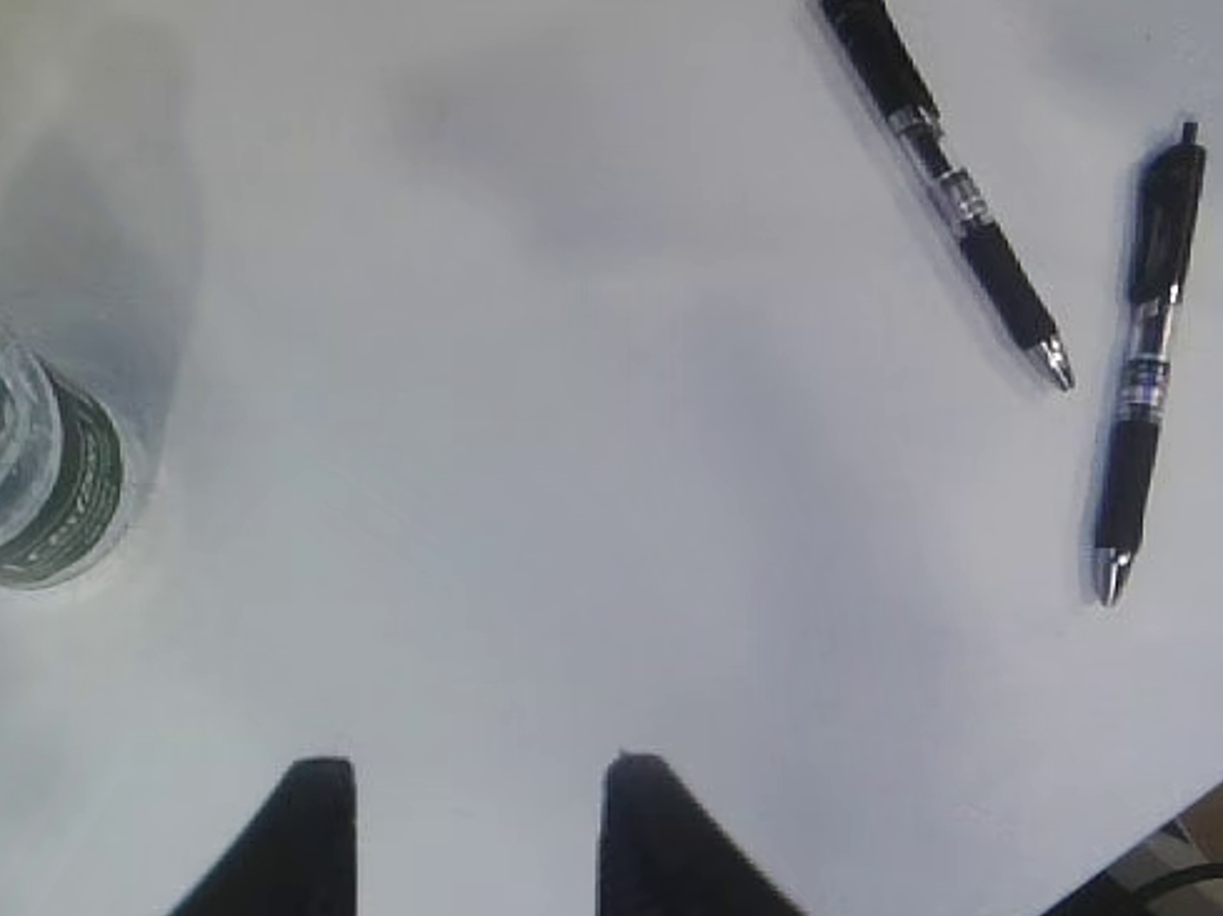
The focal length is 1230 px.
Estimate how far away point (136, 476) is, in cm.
35.4
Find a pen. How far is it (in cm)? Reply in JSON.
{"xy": [1171, 181], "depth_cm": 37.0}
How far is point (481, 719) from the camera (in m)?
0.361
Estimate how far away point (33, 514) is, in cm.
28.5
